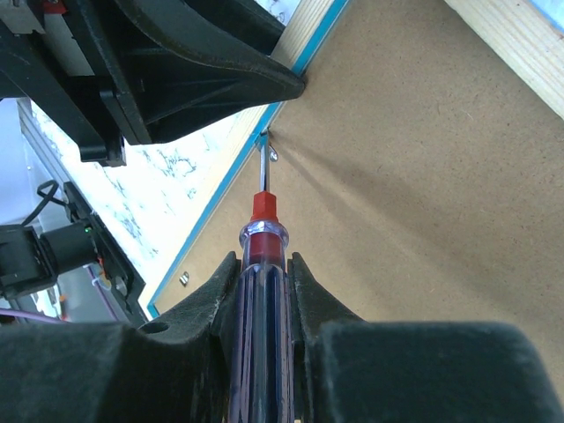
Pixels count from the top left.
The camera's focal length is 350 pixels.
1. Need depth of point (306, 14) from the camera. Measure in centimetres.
15.5 cm.
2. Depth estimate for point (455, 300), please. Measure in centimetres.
16.0 cm.
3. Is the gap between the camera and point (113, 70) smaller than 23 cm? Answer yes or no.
Yes.
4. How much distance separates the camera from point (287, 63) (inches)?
6.7 in.
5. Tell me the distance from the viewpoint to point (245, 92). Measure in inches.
6.4 in.
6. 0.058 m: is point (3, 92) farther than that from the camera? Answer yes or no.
Yes.
